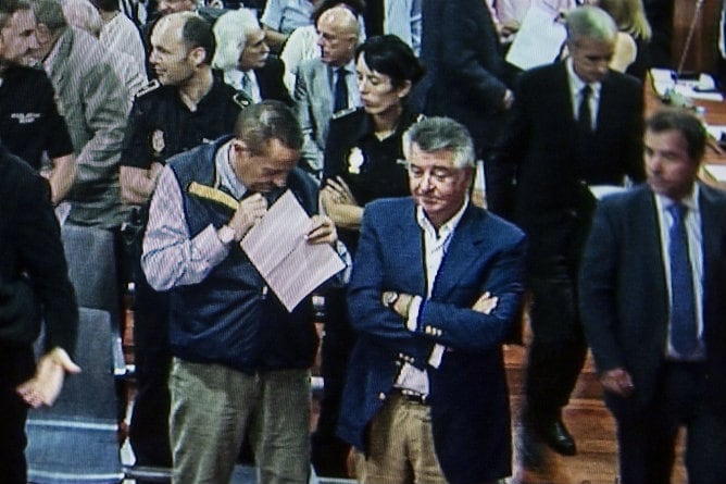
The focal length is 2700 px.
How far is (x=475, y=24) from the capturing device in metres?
10.4

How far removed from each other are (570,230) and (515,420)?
4.03ft

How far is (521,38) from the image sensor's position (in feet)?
34.0

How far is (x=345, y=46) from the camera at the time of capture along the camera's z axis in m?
10.6

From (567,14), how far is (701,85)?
10.8 m

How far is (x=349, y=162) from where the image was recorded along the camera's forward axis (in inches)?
353

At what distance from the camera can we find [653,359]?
783 centimetres

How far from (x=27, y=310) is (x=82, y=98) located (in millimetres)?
2969

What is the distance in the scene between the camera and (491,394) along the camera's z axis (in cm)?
778

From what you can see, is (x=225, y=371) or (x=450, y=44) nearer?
(x=225, y=371)

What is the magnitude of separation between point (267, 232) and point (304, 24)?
5879mm

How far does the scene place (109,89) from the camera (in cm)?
988

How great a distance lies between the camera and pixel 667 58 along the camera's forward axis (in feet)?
62.3

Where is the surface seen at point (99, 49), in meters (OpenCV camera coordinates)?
(-0.98, -0.71, 10.01)

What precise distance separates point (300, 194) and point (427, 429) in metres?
0.84

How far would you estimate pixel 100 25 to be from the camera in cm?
1135

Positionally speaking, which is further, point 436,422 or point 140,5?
point 140,5

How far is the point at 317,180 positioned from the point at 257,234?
216cm

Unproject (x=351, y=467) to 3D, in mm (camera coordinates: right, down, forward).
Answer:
(-41, 802, 9636)

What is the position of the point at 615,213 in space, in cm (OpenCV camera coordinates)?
(74, -8, 792)

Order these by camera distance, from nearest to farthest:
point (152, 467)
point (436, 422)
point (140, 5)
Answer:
1. point (436, 422)
2. point (152, 467)
3. point (140, 5)

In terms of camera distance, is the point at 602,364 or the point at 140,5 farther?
the point at 140,5

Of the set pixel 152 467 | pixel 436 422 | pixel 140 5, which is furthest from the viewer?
pixel 140 5
